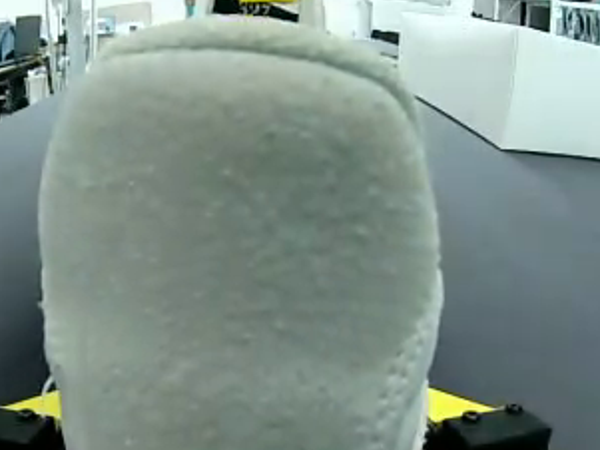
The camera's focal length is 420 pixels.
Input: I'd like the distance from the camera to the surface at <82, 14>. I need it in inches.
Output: 66 in.
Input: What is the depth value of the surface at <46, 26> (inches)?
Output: 70 in.
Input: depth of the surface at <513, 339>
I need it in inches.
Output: 7 in.
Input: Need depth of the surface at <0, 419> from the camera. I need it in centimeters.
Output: 6 cm.
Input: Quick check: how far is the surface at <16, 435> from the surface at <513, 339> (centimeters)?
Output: 19 cm.
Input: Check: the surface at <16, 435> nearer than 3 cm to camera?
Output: Nope.
